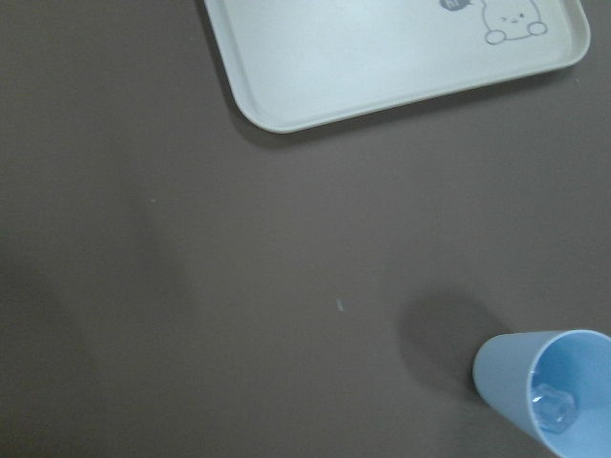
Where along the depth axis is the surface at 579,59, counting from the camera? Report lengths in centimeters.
Estimated at 36.7 cm.
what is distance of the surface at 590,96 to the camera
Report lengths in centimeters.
The surface at 590,96 sits about 37.7 cm away.
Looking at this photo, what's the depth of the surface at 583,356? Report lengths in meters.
The depth is 0.289 m.
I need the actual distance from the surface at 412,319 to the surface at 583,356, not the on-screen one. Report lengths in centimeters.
roughly 11.1 cm
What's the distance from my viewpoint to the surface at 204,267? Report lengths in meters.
I'd say 0.315 m.
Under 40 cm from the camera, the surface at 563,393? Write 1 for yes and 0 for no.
1
